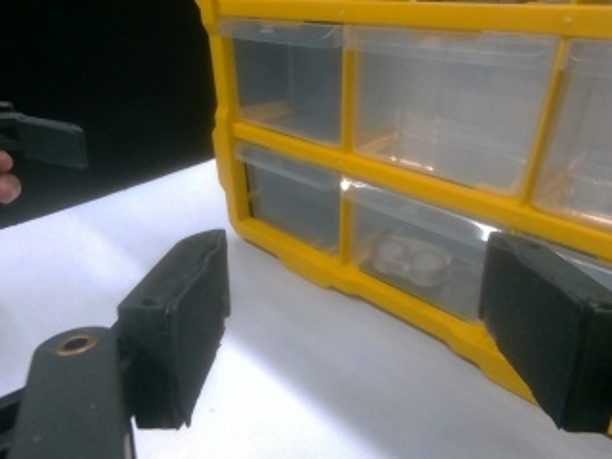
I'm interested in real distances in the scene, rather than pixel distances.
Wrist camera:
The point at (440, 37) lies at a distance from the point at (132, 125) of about 42.3 cm.
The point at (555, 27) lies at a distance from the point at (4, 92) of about 48.8 cm.
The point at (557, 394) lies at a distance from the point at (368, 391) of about 20.4 cm.
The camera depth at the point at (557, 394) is 7.2 cm.
